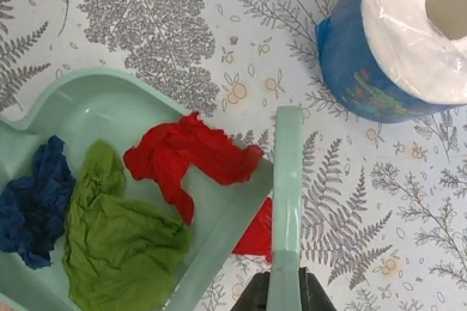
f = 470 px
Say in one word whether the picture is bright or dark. Bright
Say how far the red scrap at (188, 158) is from the brush at (287, 205). approx. 11.7 cm
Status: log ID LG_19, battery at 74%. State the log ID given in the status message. The log ID is LG_19.
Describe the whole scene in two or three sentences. A pale green dustpan holding blue, green and red scraps rests on a white surface printed with ferns and other plants. A matching pale green tool is held upright by the gripper, with another piece of red beside it. A blue container with a white roll in it stands at the upper right.
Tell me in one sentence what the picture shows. A gripper holds a pale green tool beside a matching dustpan that has coloured scraps in it.
